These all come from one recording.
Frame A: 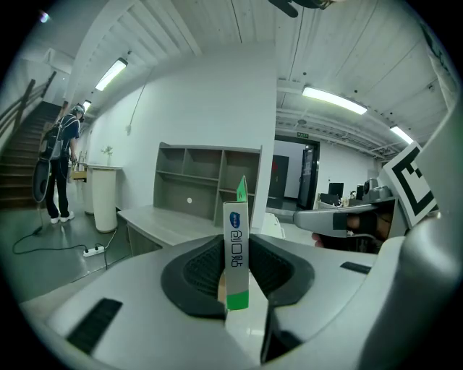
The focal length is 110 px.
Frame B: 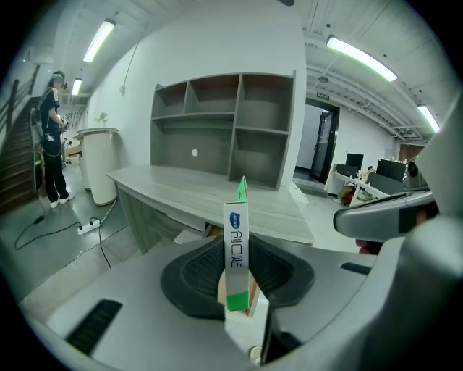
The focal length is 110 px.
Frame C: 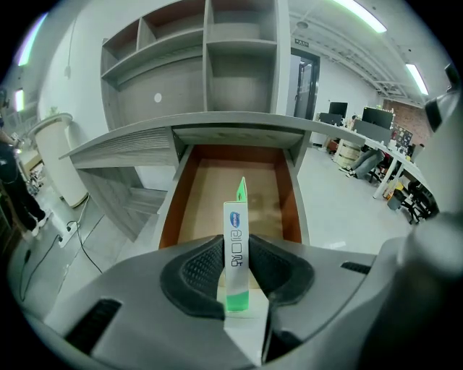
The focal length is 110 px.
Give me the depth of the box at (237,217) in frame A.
102 mm
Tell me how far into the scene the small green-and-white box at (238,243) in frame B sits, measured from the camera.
92 mm
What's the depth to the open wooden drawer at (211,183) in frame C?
207 mm
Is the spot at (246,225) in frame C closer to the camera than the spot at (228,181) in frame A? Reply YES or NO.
YES
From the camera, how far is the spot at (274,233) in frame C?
161 mm
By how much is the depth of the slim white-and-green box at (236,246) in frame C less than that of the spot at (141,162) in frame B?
754 mm
